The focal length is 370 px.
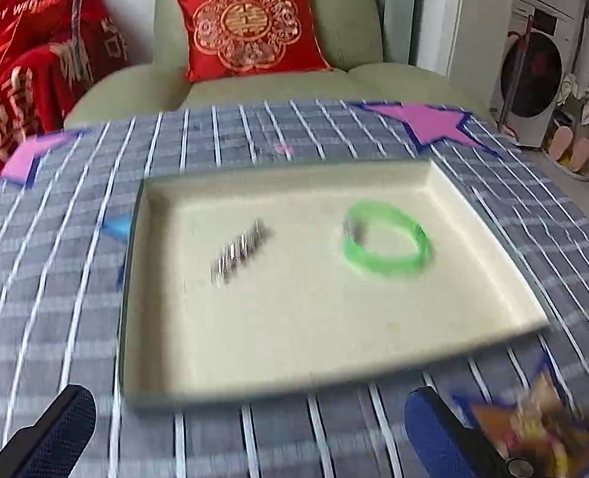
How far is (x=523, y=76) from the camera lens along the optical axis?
1.492m

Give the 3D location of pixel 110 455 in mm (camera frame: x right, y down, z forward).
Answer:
(-101, 120, 164)

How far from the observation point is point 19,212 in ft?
1.055

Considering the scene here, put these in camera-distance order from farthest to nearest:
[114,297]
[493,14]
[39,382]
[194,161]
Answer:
1. [493,14]
2. [194,161]
3. [114,297]
4. [39,382]

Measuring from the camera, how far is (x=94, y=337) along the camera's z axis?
0.222m

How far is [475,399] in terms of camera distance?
0.687 ft

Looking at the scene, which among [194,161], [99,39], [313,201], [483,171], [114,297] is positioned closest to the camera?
[114,297]

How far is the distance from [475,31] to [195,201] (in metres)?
1.262

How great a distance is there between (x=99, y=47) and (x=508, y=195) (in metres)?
1.401

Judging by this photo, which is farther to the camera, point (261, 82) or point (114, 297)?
point (261, 82)

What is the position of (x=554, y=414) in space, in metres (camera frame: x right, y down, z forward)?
(0.191, 0.116, 0.197)

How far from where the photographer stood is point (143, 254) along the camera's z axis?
264mm

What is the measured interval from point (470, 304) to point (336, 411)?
14.1cm

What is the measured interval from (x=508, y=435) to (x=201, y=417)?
19.6 cm

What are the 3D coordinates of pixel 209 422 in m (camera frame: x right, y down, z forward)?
(-0.046, 0.103, 0.189)

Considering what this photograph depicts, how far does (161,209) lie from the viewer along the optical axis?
1.062 ft

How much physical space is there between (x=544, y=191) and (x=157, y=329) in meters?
0.499

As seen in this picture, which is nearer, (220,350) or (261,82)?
(220,350)

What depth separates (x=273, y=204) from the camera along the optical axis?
1.116ft

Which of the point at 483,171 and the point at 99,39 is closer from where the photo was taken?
the point at 483,171

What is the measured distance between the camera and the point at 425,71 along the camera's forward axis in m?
0.945

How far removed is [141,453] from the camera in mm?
169

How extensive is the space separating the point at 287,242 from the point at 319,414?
0.143m
